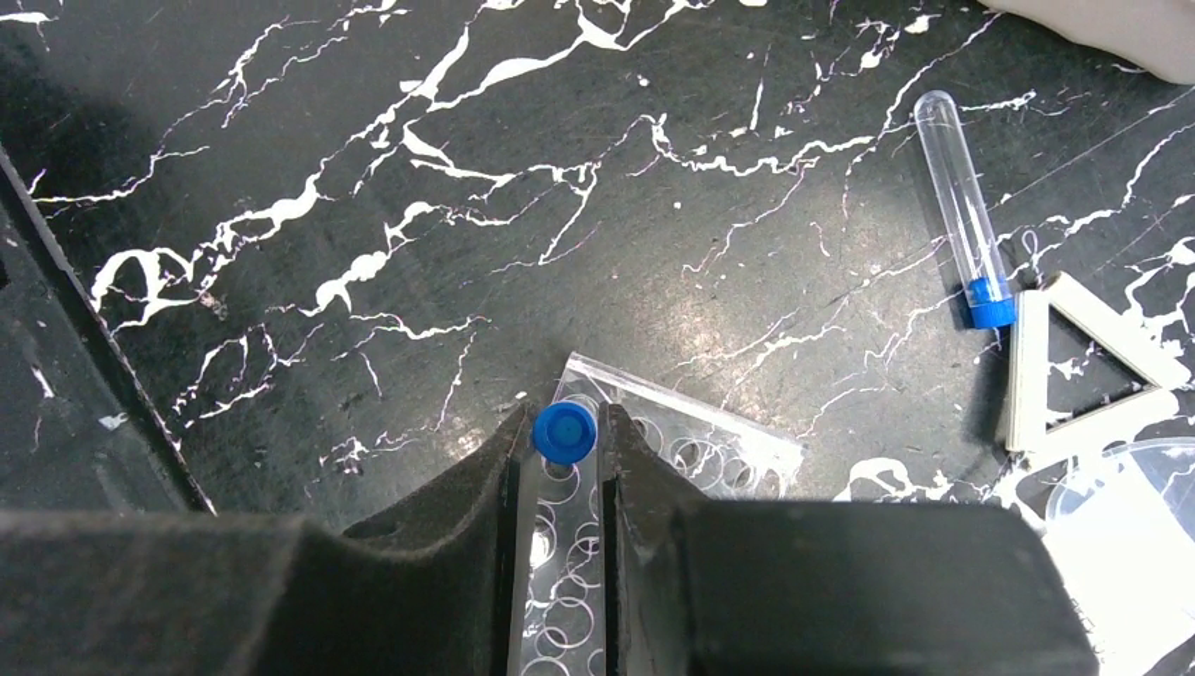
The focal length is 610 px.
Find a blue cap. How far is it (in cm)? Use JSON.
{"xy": [565, 428], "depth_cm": 12.8}
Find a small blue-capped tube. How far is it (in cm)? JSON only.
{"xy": [943, 141], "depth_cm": 21.0}
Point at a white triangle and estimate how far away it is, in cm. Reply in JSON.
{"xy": [1109, 426], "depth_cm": 20.6}
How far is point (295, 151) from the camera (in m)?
0.215
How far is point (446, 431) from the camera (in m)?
0.212
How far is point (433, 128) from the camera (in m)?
0.216
